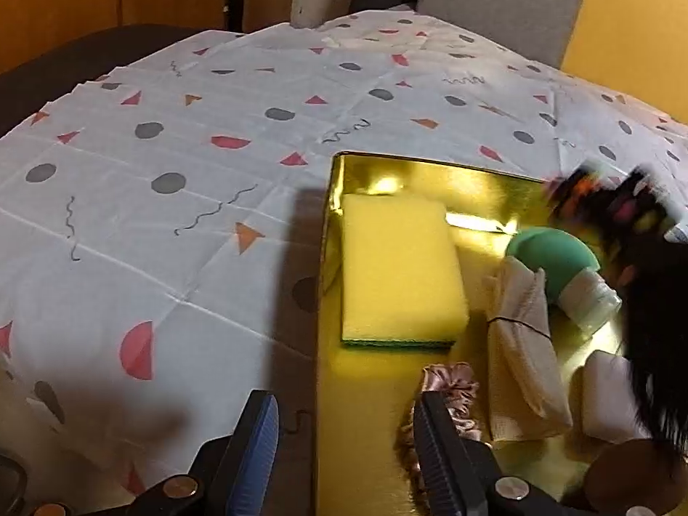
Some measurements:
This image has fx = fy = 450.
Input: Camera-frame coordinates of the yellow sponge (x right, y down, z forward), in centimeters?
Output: [3.3, -1.0, 26.0]
